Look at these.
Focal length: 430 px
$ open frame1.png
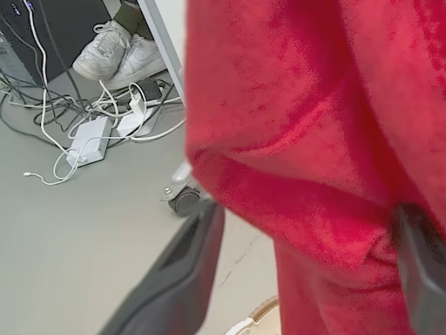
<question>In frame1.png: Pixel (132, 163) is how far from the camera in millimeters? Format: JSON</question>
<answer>{"estimate_mm": 1175}</answer>
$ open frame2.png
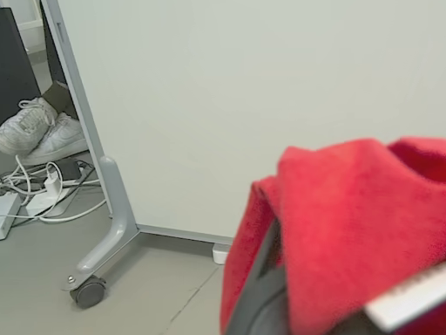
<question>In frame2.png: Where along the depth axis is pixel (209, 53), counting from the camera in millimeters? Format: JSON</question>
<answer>{"estimate_mm": 714}</answer>
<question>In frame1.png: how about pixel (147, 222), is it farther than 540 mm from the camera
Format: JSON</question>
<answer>{"estimate": true}</answer>
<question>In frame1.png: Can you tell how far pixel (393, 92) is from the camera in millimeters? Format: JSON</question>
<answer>{"estimate_mm": 79}</answer>
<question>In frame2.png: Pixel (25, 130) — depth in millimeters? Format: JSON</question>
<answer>{"estimate_mm": 1534}</answer>
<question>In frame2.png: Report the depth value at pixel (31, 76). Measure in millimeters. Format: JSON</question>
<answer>{"estimate_mm": 1960}</answer>
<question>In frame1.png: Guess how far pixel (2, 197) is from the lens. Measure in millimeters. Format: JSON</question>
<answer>{"estimate_mm": 1257}</answer>
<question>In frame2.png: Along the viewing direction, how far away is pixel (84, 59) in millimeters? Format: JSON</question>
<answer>{"estimate_mm": 843}</answer>
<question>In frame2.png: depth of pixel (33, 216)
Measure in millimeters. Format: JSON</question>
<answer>{"estimate_mm": 1265}</answer>
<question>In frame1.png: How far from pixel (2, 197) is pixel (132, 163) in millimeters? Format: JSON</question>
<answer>{"estimate_mm": 367}</answer>
